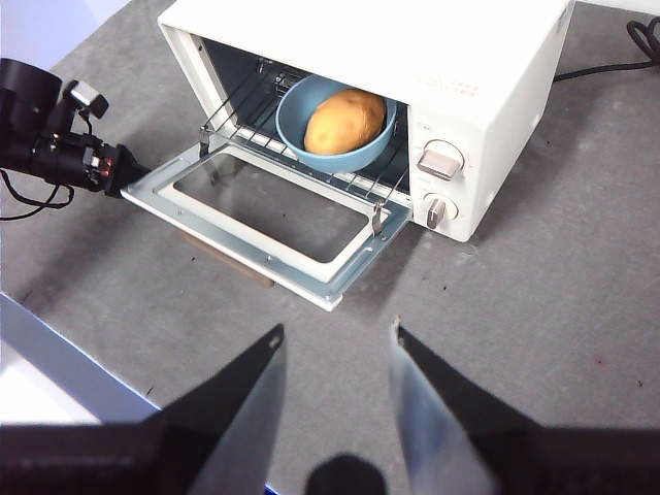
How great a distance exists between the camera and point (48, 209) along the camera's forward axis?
0.643m

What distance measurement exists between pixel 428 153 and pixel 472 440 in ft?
1.135

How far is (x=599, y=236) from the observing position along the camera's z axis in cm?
50.7

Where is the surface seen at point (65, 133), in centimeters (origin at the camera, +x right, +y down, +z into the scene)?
(-29.0, -11.9, 49.6)

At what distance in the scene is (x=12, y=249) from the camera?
0.617 metres

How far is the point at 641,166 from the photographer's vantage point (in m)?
0.544

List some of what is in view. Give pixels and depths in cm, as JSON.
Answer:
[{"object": "potato", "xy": [342, 121], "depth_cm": 44.9}]

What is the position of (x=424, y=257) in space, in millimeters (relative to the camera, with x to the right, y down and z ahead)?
(97, 13, 525)

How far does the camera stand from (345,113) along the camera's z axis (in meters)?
0.451

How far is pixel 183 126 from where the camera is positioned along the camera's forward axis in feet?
2.274

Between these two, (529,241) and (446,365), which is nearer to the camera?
(446,365)

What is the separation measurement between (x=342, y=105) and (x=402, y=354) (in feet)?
1.250

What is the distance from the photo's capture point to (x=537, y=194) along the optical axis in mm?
545

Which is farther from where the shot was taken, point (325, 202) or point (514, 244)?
point (325, 202)

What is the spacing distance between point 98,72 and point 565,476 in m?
0.910

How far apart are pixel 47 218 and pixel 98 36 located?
403mm

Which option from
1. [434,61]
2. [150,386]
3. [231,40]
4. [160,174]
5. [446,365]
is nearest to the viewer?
[446,365]

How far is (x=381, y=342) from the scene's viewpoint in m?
0.482
